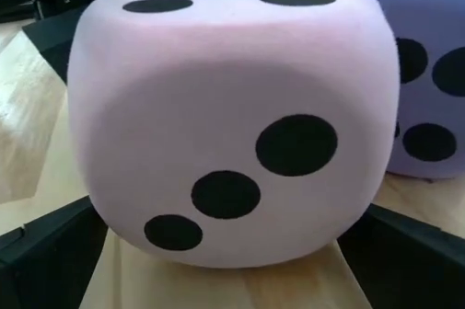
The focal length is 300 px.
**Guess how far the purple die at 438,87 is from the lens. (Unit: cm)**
9.9 cm

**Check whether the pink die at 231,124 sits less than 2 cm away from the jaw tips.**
No

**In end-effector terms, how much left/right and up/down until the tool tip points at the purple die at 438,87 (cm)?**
Right 7.1 cm; up 4.1 cm

